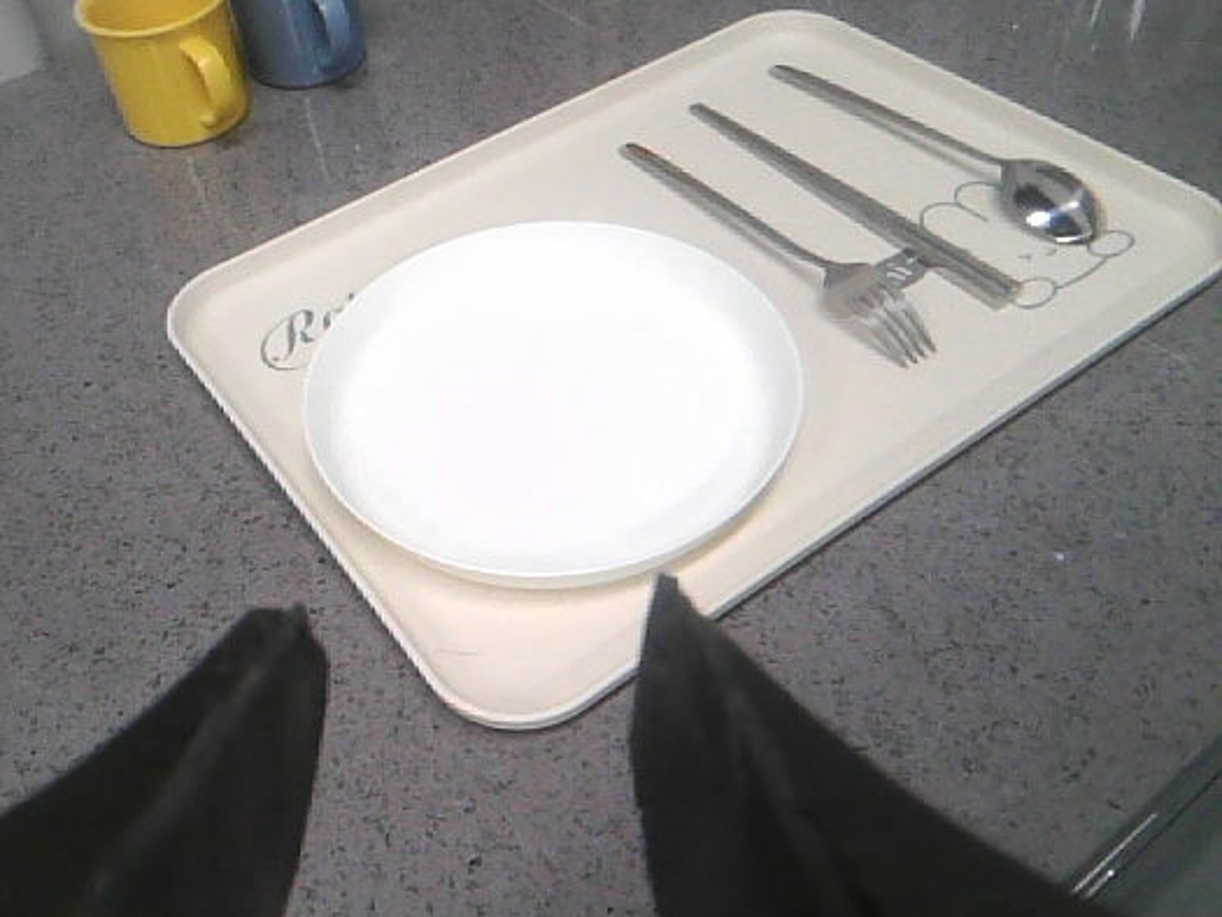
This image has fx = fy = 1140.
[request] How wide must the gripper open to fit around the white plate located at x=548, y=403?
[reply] 0.181m.
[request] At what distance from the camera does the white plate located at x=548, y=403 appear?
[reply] 0.433m.
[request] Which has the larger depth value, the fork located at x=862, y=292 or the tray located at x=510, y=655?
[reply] The fork.
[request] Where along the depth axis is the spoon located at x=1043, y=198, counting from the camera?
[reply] 0.480m.
